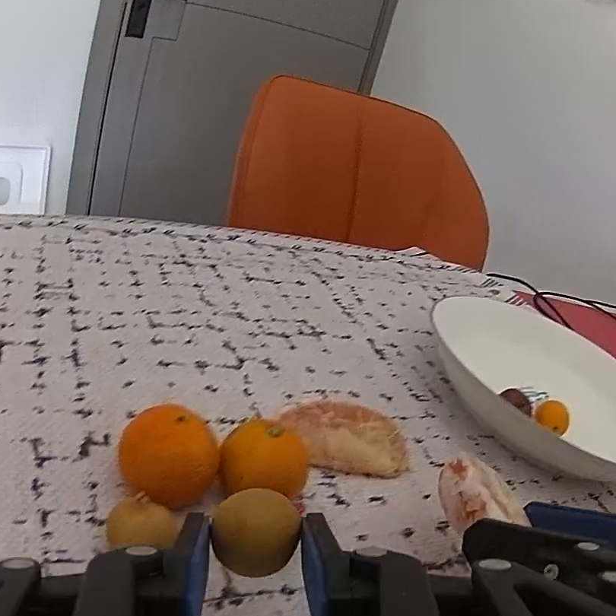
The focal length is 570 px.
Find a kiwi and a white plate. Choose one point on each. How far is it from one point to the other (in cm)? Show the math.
Kiwi: pixel (257, 525), depth ≈ 14.3 cm
White plate: pixel (493, 347), depth ≈ 41.4 cm
Offset in the image plane ≈ 19.6 cm
Depth offset = 41.4 − 14.3 = 27.1 cm
Total distance = √(offset in the image plane² + depth offset²) = √(19.6² + 27.1²) = 33.4 cm
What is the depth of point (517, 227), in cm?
116.2
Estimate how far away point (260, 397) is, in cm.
30.5
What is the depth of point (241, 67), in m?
1.498
